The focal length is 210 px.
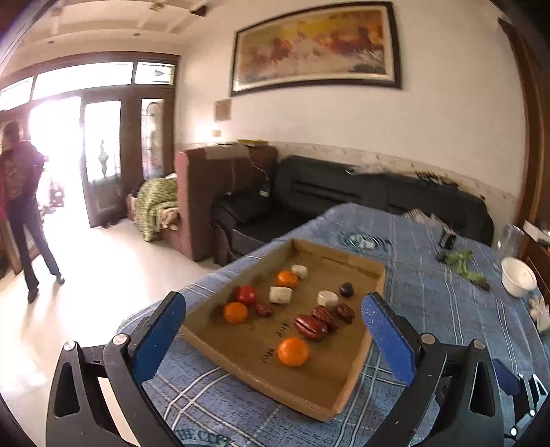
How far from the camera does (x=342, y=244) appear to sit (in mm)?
518

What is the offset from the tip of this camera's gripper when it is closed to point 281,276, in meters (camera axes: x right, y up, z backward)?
(0.012, -0.039, -0.211)

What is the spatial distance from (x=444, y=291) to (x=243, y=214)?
52.61 inches

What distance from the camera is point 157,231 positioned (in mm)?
1918

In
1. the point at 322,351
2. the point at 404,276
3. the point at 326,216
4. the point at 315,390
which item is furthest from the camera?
the point at 326,216

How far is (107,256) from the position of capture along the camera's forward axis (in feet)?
5.473

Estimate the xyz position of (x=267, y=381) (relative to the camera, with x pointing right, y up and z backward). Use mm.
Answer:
(-8, -167, -194)

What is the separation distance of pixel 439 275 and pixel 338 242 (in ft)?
0.919

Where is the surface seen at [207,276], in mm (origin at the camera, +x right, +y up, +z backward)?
(-119, -80, -362)

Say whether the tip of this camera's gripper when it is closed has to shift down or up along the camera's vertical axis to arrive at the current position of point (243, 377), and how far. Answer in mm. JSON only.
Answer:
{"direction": "down", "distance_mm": 111}

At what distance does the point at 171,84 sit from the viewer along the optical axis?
2.530m

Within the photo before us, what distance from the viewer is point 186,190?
1412 mm

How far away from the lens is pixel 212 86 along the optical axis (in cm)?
227.1

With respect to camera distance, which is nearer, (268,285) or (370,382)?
(370,382)

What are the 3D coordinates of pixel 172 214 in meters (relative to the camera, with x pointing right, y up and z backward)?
(-0.845, 0.142, -1.617)

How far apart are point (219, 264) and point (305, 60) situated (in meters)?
2.052

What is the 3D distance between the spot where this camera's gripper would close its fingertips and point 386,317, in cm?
7.2

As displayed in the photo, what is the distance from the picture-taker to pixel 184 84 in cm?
258.2

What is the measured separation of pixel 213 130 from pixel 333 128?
1638 mm

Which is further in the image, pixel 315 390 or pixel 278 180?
pixel 278 180

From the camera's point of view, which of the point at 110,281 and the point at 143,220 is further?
the point at 143,220

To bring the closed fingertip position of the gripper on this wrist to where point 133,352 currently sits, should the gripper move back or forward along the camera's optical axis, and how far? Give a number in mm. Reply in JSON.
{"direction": "back", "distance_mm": 76}

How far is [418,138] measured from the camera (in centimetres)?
124.4

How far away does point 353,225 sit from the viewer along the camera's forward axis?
0.637 metres

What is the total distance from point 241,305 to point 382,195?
1371 mm

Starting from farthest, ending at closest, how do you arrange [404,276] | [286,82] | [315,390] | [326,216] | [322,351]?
[286,82]
[326,216]
[404,276]
[322,351]
[315,390]

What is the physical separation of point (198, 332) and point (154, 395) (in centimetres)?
10.9
